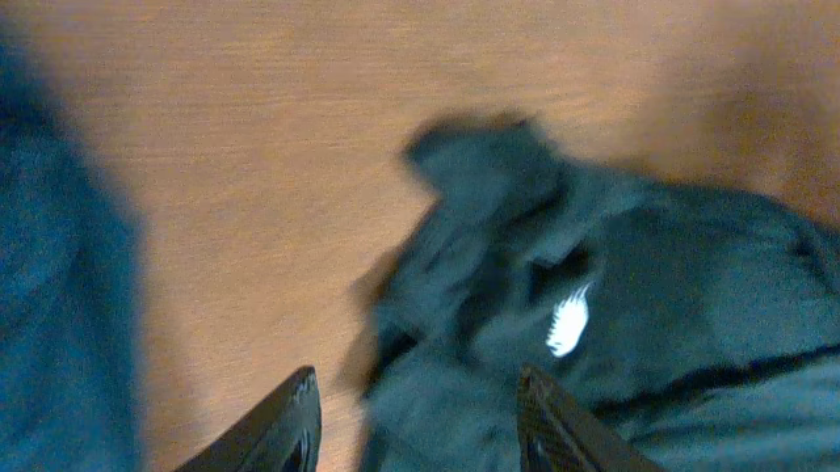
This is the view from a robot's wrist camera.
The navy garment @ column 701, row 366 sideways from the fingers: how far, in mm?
205 millimeters right

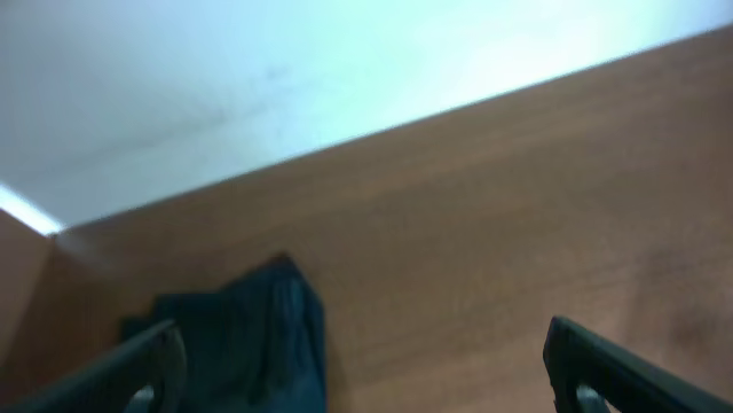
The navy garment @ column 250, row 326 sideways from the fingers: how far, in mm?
142 millimeters left

